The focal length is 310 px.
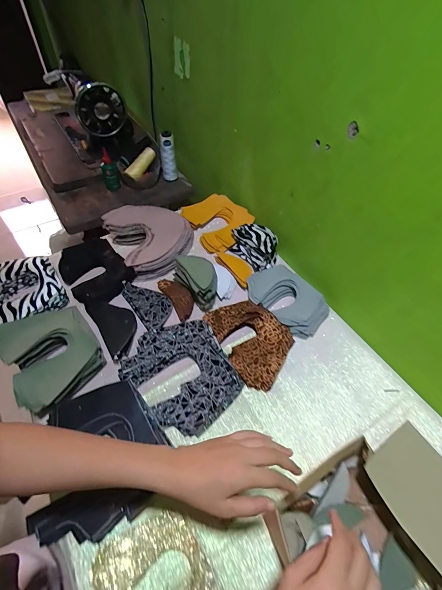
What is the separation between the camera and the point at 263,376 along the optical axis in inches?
22.22

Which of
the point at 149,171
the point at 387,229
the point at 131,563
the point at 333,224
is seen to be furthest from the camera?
the point at 149,171

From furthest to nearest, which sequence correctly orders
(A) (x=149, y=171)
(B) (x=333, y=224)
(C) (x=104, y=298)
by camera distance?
(A) (x=149, y=171), (C) (x=104, y=298), (B) (x=333, y=224)

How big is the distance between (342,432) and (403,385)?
6.12 inches

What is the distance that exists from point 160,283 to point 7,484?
1.479ft

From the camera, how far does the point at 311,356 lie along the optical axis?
0.613 m

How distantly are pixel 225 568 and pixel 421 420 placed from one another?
0.389m

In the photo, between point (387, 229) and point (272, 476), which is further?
point (387, 229)

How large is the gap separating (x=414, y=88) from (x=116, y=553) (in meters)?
0.724

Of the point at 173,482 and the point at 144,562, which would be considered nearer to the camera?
the point at 173,482

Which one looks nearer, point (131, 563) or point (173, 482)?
point (173, 482)

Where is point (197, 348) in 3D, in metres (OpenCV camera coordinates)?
(-0.044, 0.099, 0.580)

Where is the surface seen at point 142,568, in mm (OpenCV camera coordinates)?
(-105, 366, 418)

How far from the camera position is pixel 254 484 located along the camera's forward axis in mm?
325

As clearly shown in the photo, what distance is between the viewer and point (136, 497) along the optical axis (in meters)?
0.437

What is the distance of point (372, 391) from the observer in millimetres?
570

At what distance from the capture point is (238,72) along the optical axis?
0.736 meters

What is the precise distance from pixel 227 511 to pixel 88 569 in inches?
9.77

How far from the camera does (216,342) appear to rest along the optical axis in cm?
59.4

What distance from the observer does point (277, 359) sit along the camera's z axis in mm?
580

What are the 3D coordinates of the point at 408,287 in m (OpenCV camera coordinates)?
(0.305, -0.011, 0.507)

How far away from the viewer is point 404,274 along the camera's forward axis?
0.506 metres
